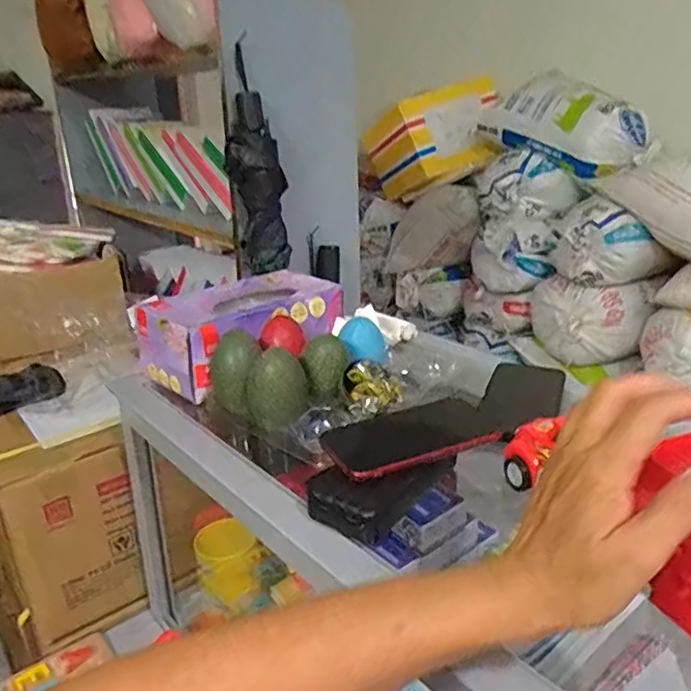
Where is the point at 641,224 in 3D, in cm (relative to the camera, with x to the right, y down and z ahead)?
(89.6, -36.5, 183.2)

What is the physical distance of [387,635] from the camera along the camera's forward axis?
0.286m

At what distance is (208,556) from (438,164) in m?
1.987

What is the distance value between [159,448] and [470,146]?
199.3 cm

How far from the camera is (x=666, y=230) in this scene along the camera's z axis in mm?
1728

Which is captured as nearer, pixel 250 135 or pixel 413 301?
pixel 250 135

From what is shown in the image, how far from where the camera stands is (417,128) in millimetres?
2354

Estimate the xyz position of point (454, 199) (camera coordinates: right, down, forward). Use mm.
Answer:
(410, -546, 2269)

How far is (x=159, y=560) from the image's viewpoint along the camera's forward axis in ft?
2.808

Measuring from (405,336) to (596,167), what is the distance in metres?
1.590

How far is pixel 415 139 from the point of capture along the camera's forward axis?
2367 mm

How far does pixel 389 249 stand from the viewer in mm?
2582

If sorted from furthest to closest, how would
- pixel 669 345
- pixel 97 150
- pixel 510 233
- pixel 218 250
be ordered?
pixel 510 233 → pixel 669 345 → pixel 97 150 → pixel 218 250

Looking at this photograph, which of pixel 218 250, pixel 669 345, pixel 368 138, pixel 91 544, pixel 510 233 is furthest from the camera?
pixel 368 138

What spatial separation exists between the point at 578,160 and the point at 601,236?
37.0 centimetres

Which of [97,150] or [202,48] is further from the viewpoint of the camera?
[97,150]

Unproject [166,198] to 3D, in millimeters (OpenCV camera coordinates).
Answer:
(-348, -286, 1179)

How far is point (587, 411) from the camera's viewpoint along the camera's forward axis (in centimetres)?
32.2

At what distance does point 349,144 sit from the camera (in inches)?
36.06

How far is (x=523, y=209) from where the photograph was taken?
84.02 inches

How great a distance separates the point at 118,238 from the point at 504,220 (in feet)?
4.512

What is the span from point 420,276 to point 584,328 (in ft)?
2.334

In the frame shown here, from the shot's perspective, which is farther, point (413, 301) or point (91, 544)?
point (413, 301)
